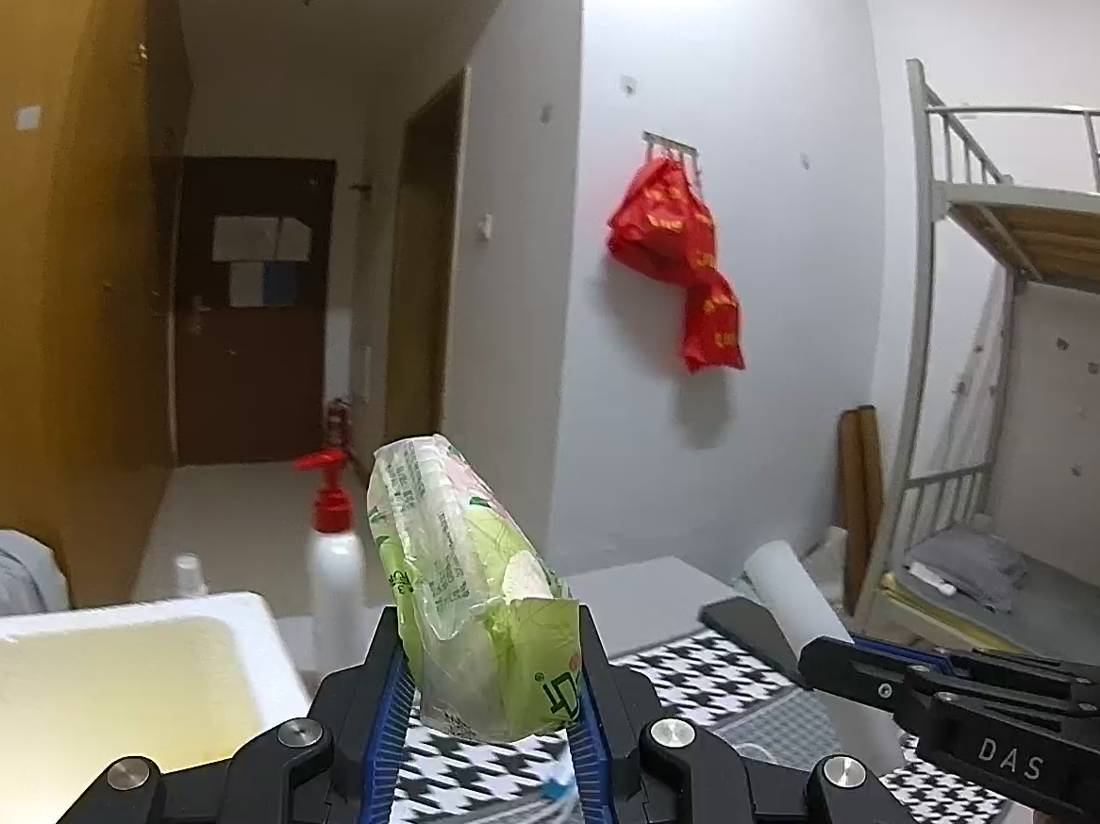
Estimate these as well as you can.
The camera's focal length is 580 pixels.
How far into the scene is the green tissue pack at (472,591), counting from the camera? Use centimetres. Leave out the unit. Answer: 10.4
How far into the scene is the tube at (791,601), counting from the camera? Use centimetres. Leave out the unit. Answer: 19.8
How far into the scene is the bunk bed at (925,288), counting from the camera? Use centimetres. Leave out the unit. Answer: 105.6
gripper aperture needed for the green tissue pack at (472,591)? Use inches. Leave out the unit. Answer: 1.2
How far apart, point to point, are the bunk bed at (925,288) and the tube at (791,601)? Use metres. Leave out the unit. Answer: 1.373
